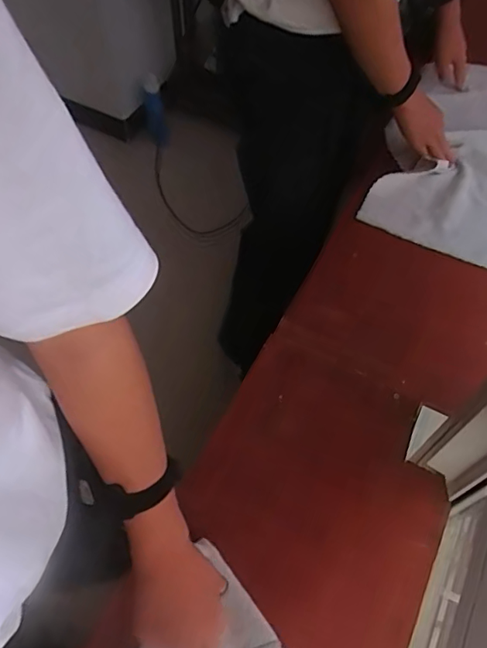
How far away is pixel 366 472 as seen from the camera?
65.4cm

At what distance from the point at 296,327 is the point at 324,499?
25.4cm

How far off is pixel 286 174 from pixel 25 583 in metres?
1.087

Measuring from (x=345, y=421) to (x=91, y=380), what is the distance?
16.69 inches

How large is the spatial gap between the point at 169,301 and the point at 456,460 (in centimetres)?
98.3

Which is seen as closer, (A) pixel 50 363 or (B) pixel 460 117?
(A) pixel 50 363

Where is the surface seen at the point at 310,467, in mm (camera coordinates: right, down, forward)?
(86, 186, 661)

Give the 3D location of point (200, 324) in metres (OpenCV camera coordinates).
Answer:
(-0.121, 0.002, 1.452)

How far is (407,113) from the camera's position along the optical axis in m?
0.853

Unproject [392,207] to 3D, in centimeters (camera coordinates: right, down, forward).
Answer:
(25.5, -19.8, 88.4)

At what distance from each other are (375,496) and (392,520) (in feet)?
0.113

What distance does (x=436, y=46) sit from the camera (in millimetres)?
1013

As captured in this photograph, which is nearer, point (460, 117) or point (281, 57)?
point (281, 57)

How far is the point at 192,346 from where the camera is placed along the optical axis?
1462 mm

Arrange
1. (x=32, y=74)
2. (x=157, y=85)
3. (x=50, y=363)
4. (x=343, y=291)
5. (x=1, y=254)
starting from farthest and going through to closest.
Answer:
1. (x=157, y=85)
2. (x=343, y=291)
3. (x=50, y=363)
4. (x=1, y=254)
5. (x=32, y=74)

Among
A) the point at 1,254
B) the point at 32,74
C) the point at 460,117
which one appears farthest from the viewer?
the point at 460,117

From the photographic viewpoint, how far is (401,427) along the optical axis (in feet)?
2.278

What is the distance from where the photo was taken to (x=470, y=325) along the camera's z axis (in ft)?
2.534

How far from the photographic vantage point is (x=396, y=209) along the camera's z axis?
0.882 meters

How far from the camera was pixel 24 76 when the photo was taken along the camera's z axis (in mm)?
203

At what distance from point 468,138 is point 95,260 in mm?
922

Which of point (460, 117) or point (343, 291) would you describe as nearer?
point (343, 291)

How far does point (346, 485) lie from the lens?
2.110ft
